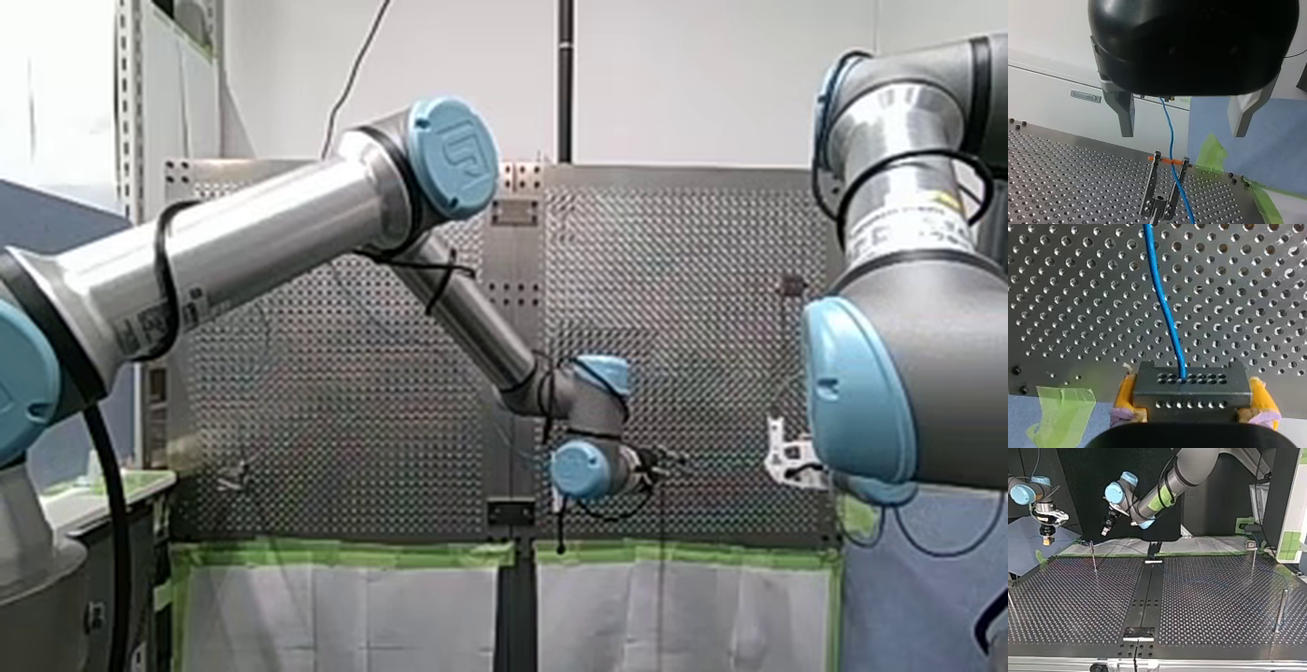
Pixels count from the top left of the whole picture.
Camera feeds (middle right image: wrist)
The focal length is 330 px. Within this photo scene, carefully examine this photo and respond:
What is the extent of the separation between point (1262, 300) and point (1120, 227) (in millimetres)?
141

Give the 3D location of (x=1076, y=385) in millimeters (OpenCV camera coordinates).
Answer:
(-95, 58, 404)

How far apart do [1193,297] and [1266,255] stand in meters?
0.076

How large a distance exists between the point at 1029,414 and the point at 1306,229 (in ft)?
1.593

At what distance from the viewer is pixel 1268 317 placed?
1.014 ft

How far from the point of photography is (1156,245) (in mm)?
296

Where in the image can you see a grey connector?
(1189, 387)

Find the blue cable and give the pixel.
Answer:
(1166, 306)

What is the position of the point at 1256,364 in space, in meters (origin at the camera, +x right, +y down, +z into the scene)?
(0.103, 0.030, 0.340)

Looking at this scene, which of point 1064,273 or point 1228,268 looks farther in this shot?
point 1064,273

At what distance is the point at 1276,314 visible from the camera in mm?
306

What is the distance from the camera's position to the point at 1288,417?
0.370m

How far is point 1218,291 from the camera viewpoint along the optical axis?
1.012ft

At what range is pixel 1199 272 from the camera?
11.85 inches

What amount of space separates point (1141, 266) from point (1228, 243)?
0.263ft

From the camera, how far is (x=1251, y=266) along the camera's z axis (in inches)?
11.26

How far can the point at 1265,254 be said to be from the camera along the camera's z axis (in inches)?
10.96

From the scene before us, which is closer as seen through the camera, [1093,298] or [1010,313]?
[1093,298]

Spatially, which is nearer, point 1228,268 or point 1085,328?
point 1228,268
